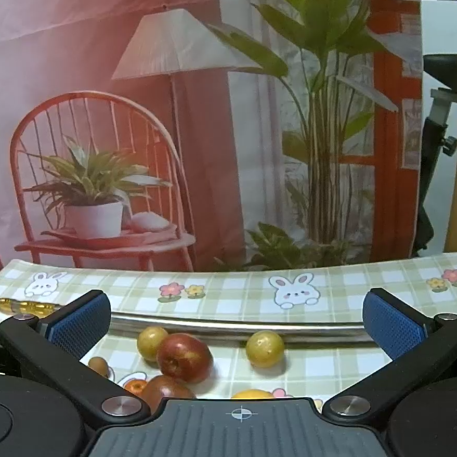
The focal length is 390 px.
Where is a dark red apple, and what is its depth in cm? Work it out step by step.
Pixel: (183, 357)
Edges: (157, 348), (212, 367)
Size in the image = √((212 - 157)² + (367 - 348)²) = 58 px
Actual size ≈ 7.0 cm
Distance = focal length · actual size / size in the image = 390 · 7.0 / 58 = 47.1 cm
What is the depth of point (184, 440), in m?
0.05
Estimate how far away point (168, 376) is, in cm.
44.6
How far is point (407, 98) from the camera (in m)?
0.74
